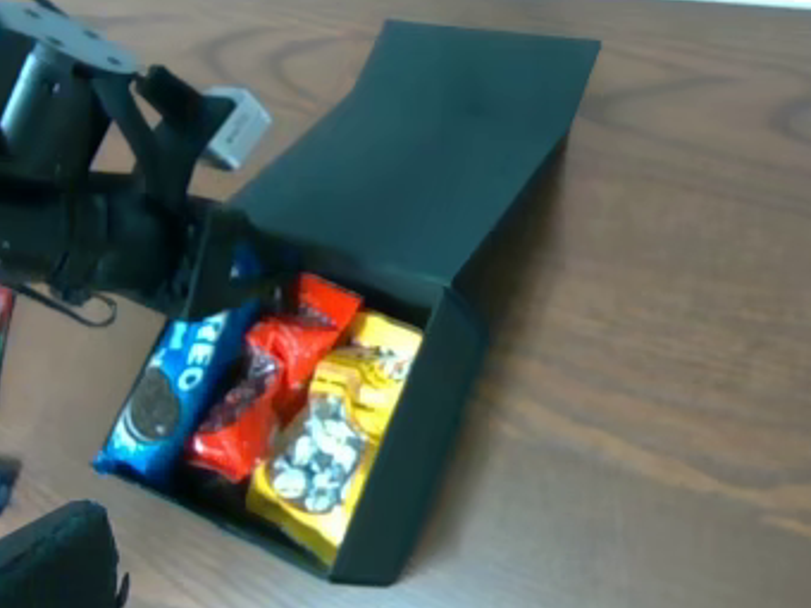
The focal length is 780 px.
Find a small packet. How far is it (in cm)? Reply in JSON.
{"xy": [289, 339], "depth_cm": 51.7}
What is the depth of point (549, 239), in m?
0.547
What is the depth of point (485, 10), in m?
0.651
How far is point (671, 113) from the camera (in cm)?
55.4
